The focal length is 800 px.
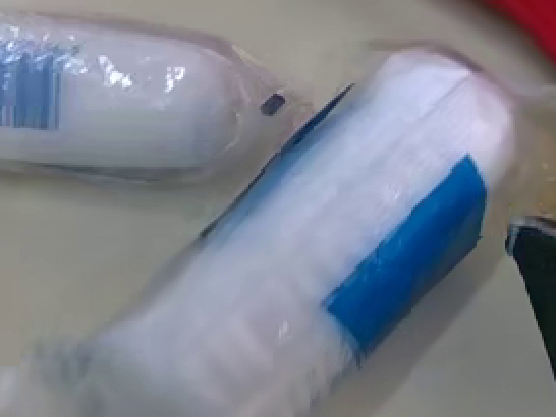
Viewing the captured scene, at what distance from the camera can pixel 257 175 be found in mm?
148

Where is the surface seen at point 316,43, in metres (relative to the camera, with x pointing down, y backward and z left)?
(-0.036, -0.175, -0.008)

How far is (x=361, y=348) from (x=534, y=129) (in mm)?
58

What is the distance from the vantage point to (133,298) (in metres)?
0.14

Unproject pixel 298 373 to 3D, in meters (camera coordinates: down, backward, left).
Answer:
(0.026, -0.128, -0.003)

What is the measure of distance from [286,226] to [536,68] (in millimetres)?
71

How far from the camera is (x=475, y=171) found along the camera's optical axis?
0.459 ft

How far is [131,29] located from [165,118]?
2.1 cm

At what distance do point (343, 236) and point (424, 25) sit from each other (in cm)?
6.6

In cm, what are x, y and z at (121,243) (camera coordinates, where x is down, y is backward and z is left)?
(0.7, -15.1, 3.0)

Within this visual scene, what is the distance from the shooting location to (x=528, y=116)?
0.529 ft

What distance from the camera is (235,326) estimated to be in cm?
12.6

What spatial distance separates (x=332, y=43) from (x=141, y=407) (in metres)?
0.09

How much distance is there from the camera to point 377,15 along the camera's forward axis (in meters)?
0.18

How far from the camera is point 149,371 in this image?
0.13 m

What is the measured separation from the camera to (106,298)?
14.4 centimetres

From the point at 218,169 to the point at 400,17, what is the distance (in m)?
0.05

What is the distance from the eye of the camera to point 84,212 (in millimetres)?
155
